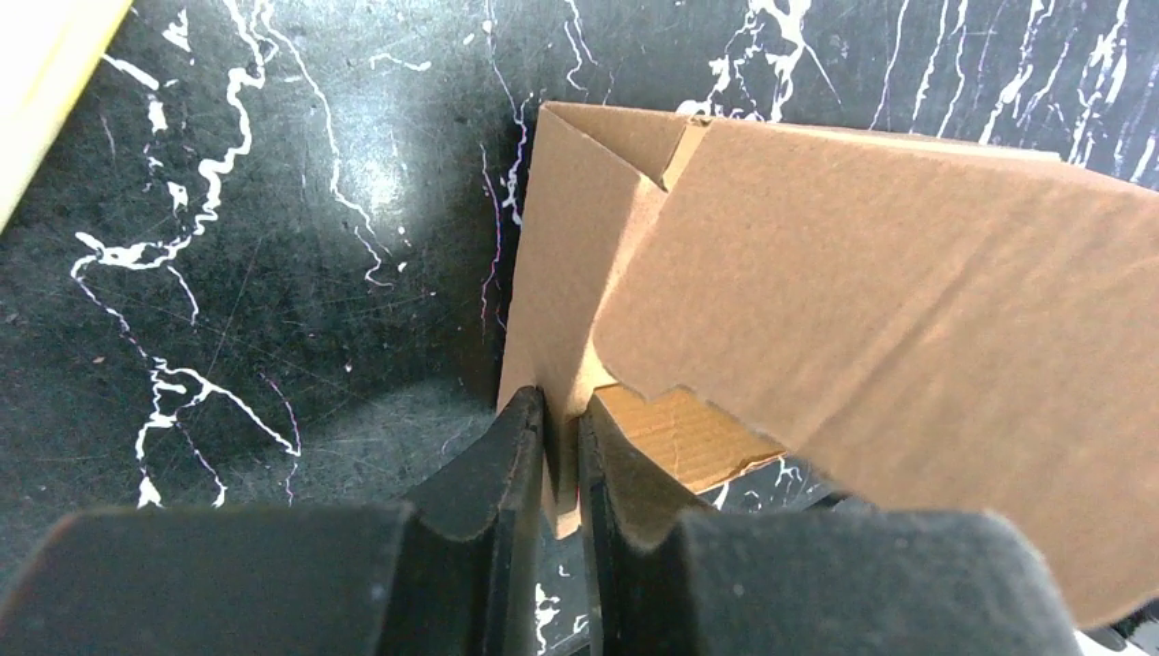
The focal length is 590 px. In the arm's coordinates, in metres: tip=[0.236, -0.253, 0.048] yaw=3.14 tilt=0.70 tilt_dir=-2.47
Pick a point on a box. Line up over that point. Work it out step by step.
Box: pixel (875, 294)
Going straight down, the gripper lands at: (512, 363)
Offset right in the image ≈ 0.014 m
Offset up in the image ≈ 0.049 m
Image right, in the arm's axes = (cos(yaw), sin(yaw)) = (cos(3.14), sin(3.14)) = (-1.000, 0.002)
Image up, in the arm's axes = (-sin(yaw), cos(yaw)) = (-0.002, -1.000)
Move = offset right × image right + offset up × image up = 0.014 × (-1.000, 0.002) + 0.049 × (-0.002, -1.000) = (-0.014, -0.049) m
New position = tip + move = (0.236, -0.253) + (-0.014, -0.049) = (0.222, -0.302) m
Length of the move = √((-0.014)² + (-0.049)²) = 0.051 m
Lined up before moving (within 0.02 m)? 0.051 ≥ 0.02, so no
